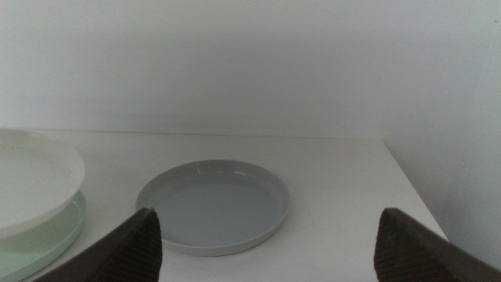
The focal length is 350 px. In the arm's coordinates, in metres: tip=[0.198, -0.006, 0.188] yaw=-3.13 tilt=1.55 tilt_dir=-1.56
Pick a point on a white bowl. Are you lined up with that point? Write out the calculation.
White bowl: pixel (35, 188)
Spot straight below the gripper: below the image
Error right in the image: about -0.281 m
Error up in the image: about 0.300 m
Image right, in the arm's axes = (cos(yaw), sin(yaw)) = (cos(-3.13), sin(-3.13)) = (-1.000, -0.012)
Image up, in the arm's axes = (-sin(yaw), cos(yaw)) = (0.012, -1.000)
Move = error right * image right + error up * image up = -0.281 * (-1.000, -0.012) + 0.300 * (0.012, -1.000) = (0.285, -0.297) m
Target = tip + move = (0.198, -0.006) + (0.285, -0.297) = (0.483, -0.303) m
Distance to move = sqrt(0.285^2 + (-0.297)^2) = 0.412 m
Lined up (within 0.02 m)? 0.412 >= 0.02, so no
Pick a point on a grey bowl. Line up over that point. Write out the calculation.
Grey bowl: pixel (213, 206)
Spot straight below the gripper: below the image
Error right in the image: about -0.053 m
Error up in the image: about 0.289 m
Image right, in the arm's axes = (cos(yaw), sin(yaw)) = (cos(-3.13), sin(-3.13)) = (-1.000, -0.012)
Image up, in the arm's axes = (-sin(yaw), cos(yaw)) = (0.012, -1.000)
Move = error right * image right + error up * image up = -0.053 * (-1.000, -0.012) + 0.289 * (0.012, -1.000) = (0.056, -0.288) m
Target = tip + move = (0.198, -0.006) + (0.056, -0.288) = (0.254, -0.294) m
Distance to move = sqrt(0.056^2 + (-0.288)^2) = 0.293 m
Lined up already (within 0.02 m)? 0.293 >= 0.02, so no
